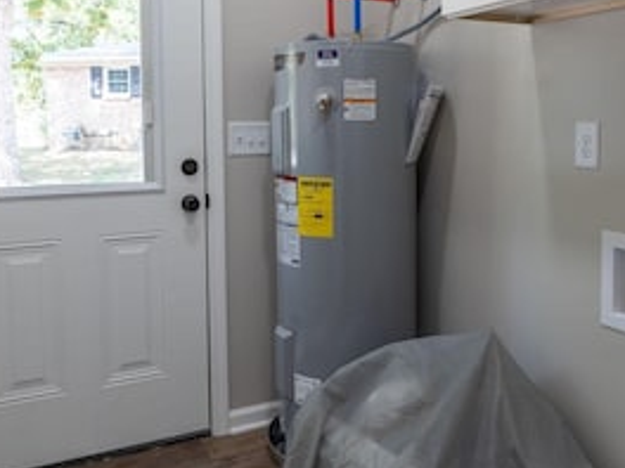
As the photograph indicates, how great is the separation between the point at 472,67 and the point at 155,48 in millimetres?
1135

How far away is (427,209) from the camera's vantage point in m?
2.47

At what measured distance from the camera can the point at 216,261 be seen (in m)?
2.57

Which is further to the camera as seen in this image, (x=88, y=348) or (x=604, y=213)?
(x=88, y=348)

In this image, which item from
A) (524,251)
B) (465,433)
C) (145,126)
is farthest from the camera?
(145,126)

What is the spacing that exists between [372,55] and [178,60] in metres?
0.73

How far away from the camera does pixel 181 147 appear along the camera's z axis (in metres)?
2.46

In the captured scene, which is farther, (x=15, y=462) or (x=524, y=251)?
(x=15, y=462)

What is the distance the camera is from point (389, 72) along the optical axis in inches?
86.3

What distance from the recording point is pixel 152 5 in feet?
7.71

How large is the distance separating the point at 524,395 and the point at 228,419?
130cm

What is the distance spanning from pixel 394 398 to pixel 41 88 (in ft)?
5.05

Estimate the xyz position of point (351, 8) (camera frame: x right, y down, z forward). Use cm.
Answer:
(16, -93, 262)

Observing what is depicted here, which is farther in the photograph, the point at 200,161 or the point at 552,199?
the point at 200,161

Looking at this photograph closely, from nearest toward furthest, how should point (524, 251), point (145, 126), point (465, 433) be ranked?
1. point (465, 433)
2. point (524, 251)
3. point (145, 126)

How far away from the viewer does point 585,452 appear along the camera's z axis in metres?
1.85

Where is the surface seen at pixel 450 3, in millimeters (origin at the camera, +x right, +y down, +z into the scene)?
(365, -608, 1660)

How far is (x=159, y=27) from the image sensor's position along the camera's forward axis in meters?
2.36

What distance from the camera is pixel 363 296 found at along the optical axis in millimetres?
2282

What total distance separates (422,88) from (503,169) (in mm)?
500

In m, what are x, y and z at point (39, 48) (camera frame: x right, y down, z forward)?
(-0.92, -0.64, 2.24)

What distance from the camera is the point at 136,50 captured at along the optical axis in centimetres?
236

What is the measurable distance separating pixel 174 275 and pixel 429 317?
0.97 metres
